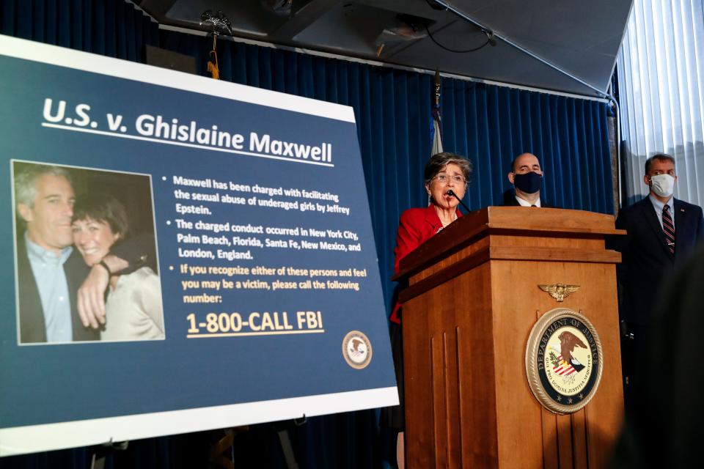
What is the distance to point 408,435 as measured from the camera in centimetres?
227

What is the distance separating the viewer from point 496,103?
5.48m

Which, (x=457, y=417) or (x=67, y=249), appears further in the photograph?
(x=457, y=417)

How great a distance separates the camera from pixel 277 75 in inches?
181

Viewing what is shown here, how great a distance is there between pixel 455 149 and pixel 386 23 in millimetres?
1146

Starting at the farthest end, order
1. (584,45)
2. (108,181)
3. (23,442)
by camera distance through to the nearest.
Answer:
(584,45)
(108,181)
(23,442)

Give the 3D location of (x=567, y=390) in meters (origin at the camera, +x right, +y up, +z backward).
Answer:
(0.57, -0.41, -1.83)

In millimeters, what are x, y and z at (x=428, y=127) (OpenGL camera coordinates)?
(570, 794, -5145)

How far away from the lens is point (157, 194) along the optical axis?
1.72 m

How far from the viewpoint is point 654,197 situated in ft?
15.3

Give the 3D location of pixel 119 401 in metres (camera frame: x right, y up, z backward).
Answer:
(-0.51, -0.37, -1.52)

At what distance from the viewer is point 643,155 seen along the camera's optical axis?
218 inches

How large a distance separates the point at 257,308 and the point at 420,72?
3823mm

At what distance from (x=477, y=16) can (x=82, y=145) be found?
334 centimetres

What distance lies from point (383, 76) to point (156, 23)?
65.9 inches

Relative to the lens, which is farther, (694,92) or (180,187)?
(694,92)

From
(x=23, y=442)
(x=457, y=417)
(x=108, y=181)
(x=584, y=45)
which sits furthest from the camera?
(x=584, y=45)

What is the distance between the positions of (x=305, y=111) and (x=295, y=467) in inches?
40.3

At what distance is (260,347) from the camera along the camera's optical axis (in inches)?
69.1

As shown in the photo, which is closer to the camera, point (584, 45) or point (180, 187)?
point (180, 187)

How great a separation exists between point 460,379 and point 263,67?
10.3 feet

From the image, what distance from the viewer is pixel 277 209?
6.29ft

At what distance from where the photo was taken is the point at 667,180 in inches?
181
